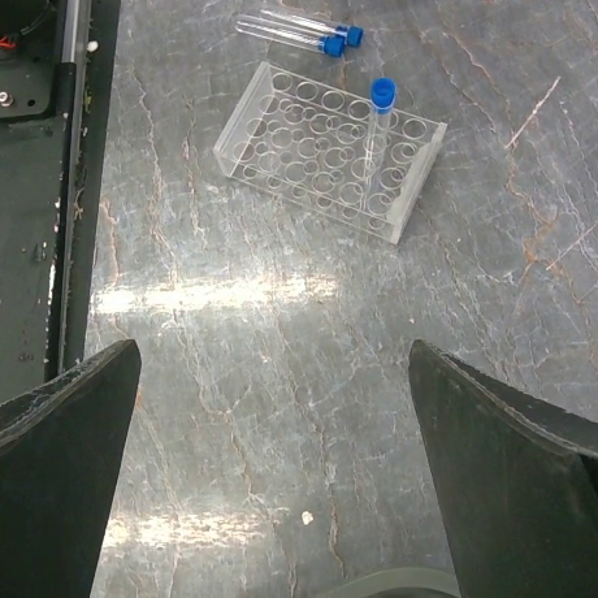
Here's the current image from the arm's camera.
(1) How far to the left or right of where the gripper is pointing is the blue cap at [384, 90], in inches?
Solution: 2.3 right
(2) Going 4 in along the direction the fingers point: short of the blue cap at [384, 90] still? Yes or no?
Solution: Yes.
